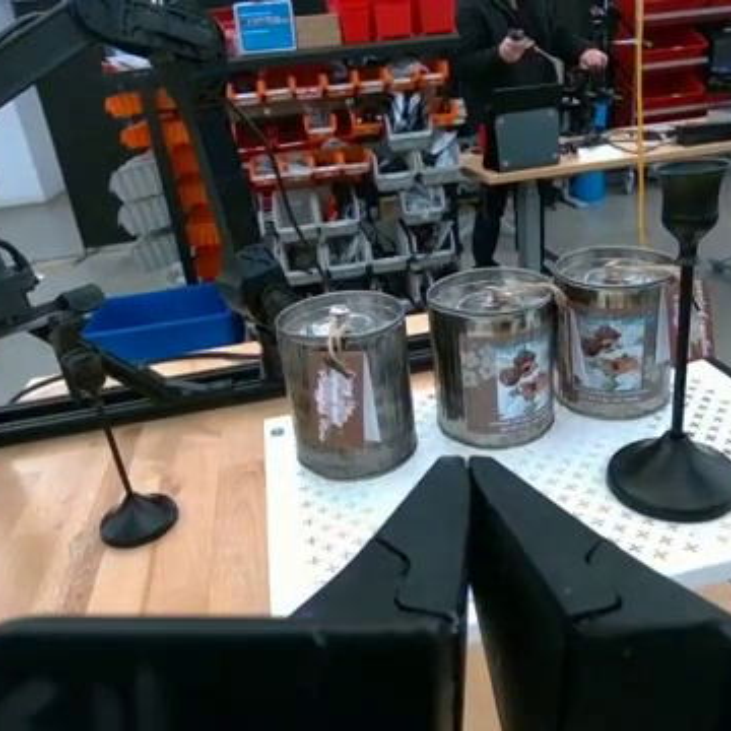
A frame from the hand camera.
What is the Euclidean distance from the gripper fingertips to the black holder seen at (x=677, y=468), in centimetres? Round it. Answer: The gap is 27 cm.
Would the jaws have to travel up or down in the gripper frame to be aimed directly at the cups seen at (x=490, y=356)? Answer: You'd move down.
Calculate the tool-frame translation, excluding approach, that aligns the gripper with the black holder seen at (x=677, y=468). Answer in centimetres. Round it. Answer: You'd move 13 cm right and 11 cm down.
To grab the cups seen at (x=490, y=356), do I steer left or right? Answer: Going by the photo, right.
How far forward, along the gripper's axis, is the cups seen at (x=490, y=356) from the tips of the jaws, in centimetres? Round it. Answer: Around 26 cm to go.
